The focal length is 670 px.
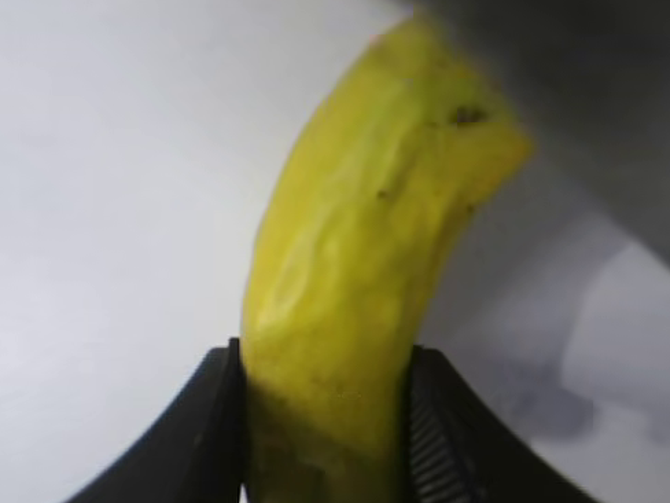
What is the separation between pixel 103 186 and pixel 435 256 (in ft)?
0.27

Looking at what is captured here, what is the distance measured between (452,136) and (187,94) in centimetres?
6.8

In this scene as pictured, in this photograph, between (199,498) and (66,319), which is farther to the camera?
(66,319)

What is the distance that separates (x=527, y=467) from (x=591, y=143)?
0.08 metres

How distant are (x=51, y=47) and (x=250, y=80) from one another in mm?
44

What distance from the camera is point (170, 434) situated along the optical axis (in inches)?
3.42

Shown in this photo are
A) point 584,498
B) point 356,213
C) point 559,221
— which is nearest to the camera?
point 584,498

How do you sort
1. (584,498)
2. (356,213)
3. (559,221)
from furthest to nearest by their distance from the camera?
(559,221)
(356,213)
(584,498)

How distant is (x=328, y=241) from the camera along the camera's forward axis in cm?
9.6

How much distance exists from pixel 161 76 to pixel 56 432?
0.09m

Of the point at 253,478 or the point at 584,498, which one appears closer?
the point at 584,498

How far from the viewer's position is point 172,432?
88mm

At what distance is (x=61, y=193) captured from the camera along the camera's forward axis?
0.15 metres

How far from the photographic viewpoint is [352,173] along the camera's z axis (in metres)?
0.10

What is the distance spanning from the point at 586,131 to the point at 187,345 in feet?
0.32

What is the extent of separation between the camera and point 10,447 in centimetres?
16.1

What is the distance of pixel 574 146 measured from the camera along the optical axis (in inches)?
5.40

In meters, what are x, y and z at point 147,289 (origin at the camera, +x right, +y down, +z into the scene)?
(-0.042, 0.008, 0.151)

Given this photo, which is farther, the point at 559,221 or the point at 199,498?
the point at 559,221

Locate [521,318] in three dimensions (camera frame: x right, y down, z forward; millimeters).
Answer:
(39, 14, 143)

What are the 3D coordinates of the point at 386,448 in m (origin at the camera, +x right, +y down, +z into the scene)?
(0.008, 0.030, 0.103)

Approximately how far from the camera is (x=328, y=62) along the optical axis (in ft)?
0.46

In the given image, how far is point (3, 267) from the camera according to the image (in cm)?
15.4
